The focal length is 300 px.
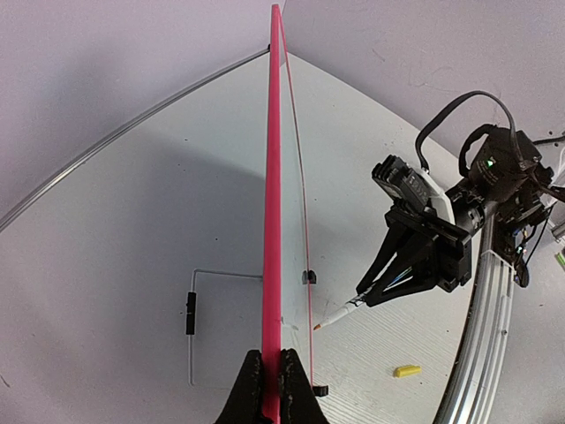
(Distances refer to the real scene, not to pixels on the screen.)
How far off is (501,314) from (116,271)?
67.1 cm

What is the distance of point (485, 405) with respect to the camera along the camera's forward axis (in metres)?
0.337

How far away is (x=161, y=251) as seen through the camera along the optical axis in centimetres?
39.7

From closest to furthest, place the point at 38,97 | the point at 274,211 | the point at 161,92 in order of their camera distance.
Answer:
the point at 274,211 → the point at 38,97 → the point at 161,92

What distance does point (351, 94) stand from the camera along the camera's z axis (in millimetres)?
741

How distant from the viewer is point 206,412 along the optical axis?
0.294m

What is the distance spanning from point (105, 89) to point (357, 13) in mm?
630

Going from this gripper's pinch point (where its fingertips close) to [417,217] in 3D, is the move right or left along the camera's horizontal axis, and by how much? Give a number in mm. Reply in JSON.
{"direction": "right", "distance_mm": 138}

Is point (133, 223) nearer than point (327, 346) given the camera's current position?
No

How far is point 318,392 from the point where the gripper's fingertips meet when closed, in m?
0.297

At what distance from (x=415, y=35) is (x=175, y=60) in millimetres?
569

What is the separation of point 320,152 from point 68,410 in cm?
59.4

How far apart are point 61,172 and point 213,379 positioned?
0.407 m

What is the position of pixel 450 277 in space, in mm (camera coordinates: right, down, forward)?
(171, 69, 253)

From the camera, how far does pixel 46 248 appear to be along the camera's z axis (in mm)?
348

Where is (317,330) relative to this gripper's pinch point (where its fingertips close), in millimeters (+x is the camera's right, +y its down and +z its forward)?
(57, 117, 289)

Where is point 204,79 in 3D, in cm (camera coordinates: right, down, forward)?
(-16.2, -29.1, 63.8)

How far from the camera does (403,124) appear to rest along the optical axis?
2.374 ft

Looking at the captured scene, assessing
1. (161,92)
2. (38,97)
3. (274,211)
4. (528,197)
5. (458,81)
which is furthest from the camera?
(458,81)

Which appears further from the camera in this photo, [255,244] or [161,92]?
[161,92]

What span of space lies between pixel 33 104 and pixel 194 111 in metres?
0.311

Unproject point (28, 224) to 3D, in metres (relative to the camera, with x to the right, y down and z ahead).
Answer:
(-0.381, 0.028, 0.357)

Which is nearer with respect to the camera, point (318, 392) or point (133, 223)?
point (318, 392)

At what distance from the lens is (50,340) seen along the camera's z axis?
286mm

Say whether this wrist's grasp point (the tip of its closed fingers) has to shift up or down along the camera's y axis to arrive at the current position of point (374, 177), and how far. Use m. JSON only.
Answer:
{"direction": "up", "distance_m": 0.075}

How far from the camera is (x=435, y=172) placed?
64.3 cm

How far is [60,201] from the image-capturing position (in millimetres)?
393
